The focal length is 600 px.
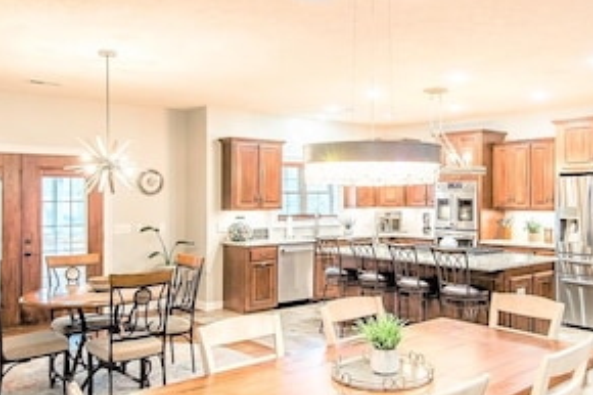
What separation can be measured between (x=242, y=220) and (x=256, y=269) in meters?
0.88

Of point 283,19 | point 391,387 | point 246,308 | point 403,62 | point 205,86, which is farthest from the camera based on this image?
point 246,308

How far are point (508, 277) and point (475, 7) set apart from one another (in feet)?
9.12

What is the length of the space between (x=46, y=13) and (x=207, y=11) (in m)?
1.01

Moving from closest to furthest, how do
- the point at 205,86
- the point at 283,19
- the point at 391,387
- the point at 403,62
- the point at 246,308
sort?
the point at 391,387
the point at 283,19
the point at 403,62
the point at 205,86
the point at 246,308

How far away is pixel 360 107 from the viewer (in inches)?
299

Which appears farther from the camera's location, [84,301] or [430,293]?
[430,293]

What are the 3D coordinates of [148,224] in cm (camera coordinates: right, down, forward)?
(-185, 36, 785)

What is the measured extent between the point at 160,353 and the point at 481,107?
5061 mm

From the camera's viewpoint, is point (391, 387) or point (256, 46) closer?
point (391, 387)

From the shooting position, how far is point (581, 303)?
6.25 m

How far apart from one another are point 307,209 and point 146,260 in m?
2.46

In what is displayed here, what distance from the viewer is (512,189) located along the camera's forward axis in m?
7.79

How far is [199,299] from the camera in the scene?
25.9ft

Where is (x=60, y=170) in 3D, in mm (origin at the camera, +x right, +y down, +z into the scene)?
(-2664, -282, 7188)

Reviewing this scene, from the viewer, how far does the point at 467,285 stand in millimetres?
5347

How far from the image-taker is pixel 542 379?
205 centimetres

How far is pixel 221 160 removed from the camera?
25.8 feet

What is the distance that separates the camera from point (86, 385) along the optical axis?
178 inches

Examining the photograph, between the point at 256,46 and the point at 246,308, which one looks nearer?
the point at 256,46

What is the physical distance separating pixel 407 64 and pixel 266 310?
388cm

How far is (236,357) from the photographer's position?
5562mm

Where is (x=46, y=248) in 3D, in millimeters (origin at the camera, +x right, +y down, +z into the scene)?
(-2803, 603, 7087)
